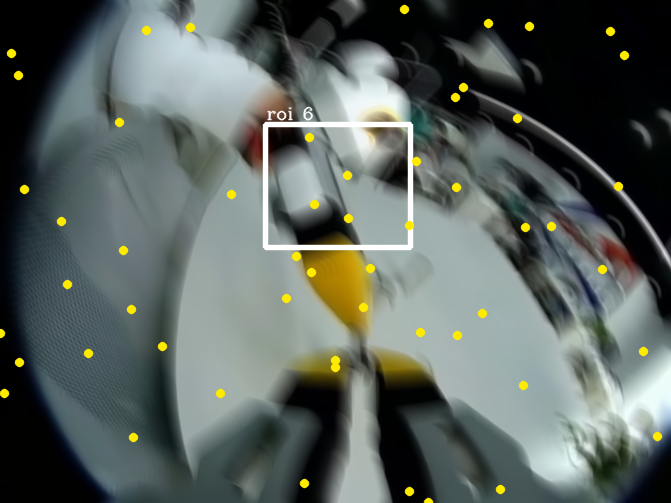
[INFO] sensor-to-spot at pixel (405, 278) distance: 0.38 meters.
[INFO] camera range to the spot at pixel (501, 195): 3.37 meters.
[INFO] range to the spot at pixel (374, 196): 0.57 meters.
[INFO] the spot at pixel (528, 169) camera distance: 3.60 meters.
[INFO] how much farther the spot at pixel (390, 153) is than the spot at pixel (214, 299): 1.77 meters.
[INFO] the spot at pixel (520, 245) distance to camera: 3.37 meters.
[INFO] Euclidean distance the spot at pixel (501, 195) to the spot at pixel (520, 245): 1.04 meters.
